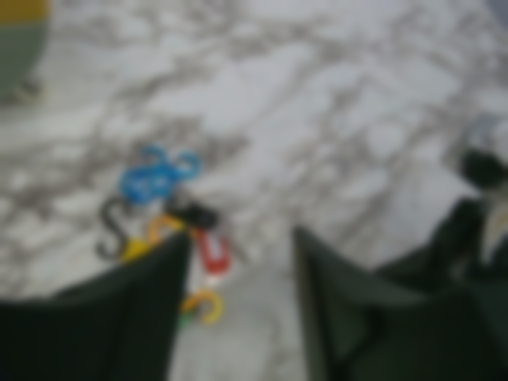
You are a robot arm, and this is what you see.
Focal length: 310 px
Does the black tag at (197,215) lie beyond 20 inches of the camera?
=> No.
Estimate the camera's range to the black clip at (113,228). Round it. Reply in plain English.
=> The depth of the black clip at (113,228) is 10 inches.
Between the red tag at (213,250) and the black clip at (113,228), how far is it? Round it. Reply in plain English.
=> The segment joining the black clip at (113,228) and the red tag at (213,250) has a length of 3 inches.
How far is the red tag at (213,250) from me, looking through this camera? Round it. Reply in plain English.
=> Relative to the camera, the red tag at (213,250) sits at a depth of 11 inches.
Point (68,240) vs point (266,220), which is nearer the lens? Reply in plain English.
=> Comparing point (68,240) and point (266,220), the smaller distance from the camera belongs to point (68,240).
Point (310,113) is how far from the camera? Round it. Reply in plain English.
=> The scene depth at point (310,113) is 14 inches.
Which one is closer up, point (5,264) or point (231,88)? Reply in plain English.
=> In the depth comparison of point (5,264) and point (231,88), the closer one is point (5,264).
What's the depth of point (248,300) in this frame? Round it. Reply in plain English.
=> Point (248,300) has a depth from the camera of 10 inches.
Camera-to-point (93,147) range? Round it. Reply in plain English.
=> Point (93,147) sits 11 inches from the camera.
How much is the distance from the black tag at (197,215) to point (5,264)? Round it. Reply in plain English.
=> Point (5,264) lies at a distance from the black tag at (197,215) of about 6 inches.
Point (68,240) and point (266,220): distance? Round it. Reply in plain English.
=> The real-world distance between point (68,240) and point (266,220) is approximately 7 inches.
